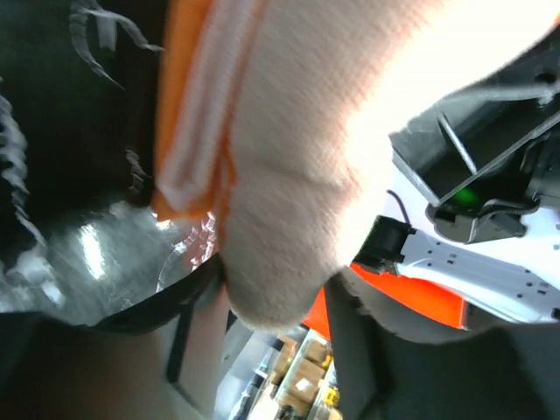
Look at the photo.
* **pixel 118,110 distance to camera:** 9.8 centimeters.
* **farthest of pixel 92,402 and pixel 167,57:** Pixel 167,57.
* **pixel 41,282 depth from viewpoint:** 10.0 centimeters.
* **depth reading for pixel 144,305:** 8.8 centimeters.
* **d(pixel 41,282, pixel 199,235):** 9.0 centimeters.
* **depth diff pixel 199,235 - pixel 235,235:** 7.0 centimeters.
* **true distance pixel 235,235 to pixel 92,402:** 6.1 centimeters.
